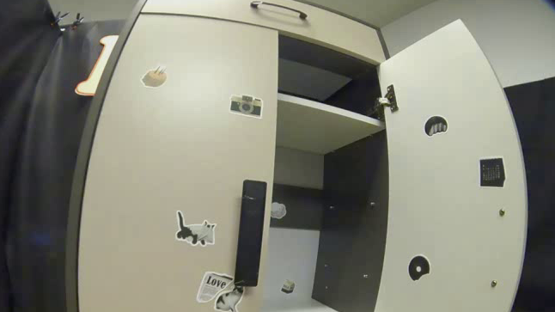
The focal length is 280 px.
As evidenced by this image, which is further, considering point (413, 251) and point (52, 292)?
point (52, 292)

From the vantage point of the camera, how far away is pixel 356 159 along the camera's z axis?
59.8 cm

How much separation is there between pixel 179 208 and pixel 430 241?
0.357 meters

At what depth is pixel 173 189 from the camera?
32.1 centimetres

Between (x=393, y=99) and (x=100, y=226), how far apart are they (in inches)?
20.78

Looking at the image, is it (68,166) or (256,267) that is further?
(68,166)

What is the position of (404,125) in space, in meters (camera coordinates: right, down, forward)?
(0.223, -0.070, 0.449)

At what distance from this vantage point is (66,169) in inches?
24.50

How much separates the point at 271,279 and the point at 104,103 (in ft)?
1.904

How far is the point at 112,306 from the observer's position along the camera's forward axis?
25.1 cm

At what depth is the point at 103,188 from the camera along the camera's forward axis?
0.288 meters

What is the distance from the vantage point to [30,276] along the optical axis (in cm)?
49.2

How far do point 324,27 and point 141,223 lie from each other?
0.524m

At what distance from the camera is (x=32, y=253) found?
1.690ft

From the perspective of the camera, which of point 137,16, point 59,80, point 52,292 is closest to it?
point 137,16

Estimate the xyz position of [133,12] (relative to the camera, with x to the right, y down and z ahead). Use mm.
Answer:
(-229, -306, 378)

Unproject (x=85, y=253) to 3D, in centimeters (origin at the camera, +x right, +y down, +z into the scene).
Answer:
(-23.6, 12.9, 25.7)

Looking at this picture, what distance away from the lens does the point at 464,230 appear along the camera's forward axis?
0.955 ft

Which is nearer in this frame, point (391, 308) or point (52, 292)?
point (391, 308)

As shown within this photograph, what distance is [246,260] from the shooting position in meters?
0.307

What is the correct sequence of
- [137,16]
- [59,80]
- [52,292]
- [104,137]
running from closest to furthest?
[104,137]
[137,16]
[52,292]
[59,80]

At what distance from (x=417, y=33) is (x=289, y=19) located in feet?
0.870

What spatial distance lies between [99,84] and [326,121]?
405 mm
